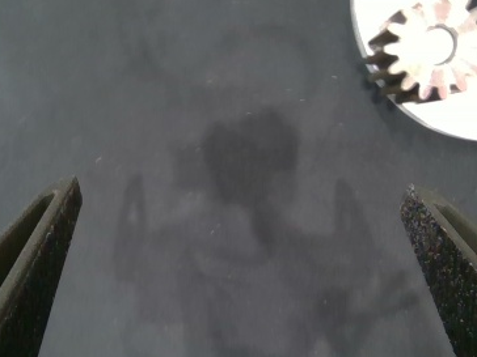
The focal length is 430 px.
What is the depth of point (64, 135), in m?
0.206
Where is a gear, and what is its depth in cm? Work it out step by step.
Pixel: (431, 46)
Endpoints: (411, 8), (449, 93)
Apparent span = sqrt((449 - 411)^2 + (93 - 8)^2) = 93 px
Actual span ≈ 3.8 cm
Depth = focal length * actual span / apparent span = 430 * 3.8 / 93 = 17.6 cm
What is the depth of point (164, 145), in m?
0.206
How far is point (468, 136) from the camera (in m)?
0.197
